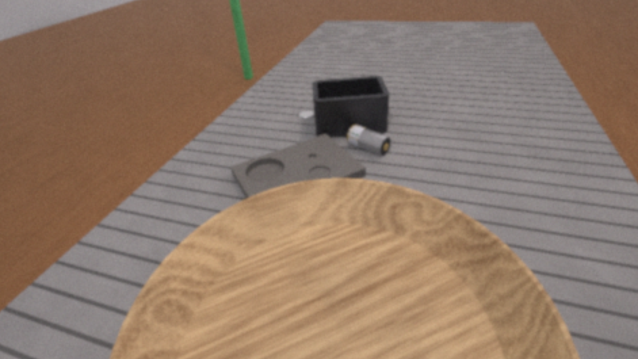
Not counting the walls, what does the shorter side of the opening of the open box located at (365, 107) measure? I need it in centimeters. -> 5.7 cm.
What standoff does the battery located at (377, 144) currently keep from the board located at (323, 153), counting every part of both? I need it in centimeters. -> 1.5 cm.
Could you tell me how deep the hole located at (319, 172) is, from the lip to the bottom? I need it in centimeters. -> 0.3 cm.
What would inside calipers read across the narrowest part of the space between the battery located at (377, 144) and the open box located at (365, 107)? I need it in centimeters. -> 0.8 cm.
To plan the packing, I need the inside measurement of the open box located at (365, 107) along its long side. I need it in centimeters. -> 8.6 cm.
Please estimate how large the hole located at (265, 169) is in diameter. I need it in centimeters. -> 4.6 cm.
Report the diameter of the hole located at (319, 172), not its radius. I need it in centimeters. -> 2.6 cm.
